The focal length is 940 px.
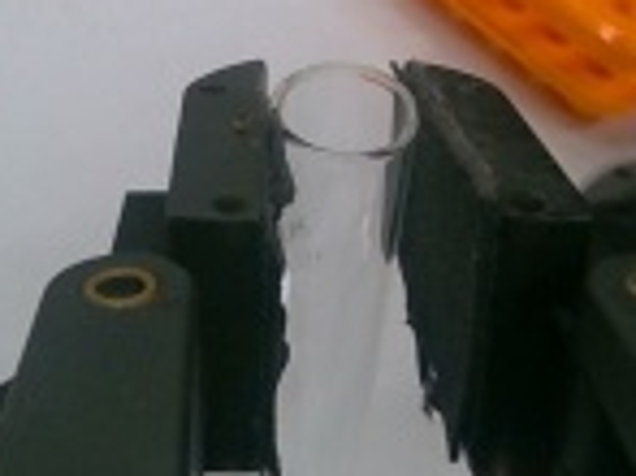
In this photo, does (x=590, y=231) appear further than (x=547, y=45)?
No

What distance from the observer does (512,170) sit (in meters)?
0.087

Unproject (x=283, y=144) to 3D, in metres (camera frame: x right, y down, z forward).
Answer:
(-0.004, -0.010, 0.096)

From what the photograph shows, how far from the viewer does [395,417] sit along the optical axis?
0.873 feet

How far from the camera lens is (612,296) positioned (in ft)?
0.248

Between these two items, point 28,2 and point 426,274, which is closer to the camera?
point 426,274

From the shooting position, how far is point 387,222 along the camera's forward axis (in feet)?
0.337

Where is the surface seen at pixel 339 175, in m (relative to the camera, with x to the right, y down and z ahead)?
(0.002, -0.007, 0.097)

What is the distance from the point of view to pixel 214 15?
361 mm

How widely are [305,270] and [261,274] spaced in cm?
2.2

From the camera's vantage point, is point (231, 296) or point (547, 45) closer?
point (231, 296)

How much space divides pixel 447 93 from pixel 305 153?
0.69 inches

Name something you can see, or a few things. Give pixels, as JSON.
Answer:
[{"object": "clear test tube", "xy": [339, 261]}]

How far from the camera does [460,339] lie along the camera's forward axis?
0.089 meters

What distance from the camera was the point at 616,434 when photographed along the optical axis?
77 millimetres

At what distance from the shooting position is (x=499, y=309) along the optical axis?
0.273 feet
